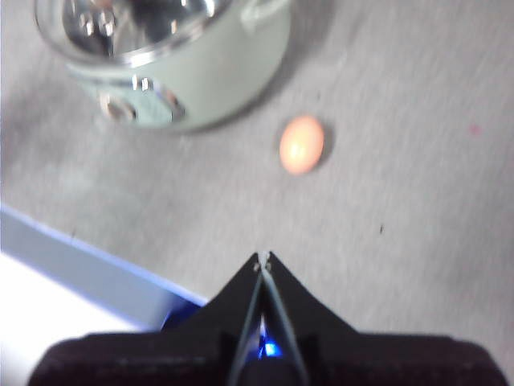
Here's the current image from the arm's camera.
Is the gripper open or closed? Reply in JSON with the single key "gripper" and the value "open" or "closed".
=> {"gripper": "closed"}
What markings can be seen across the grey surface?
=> Small pale spots or streaks are scattered across it.
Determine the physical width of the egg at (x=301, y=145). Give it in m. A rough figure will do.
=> approx. 0.04 m
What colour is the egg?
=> Light orange-brown
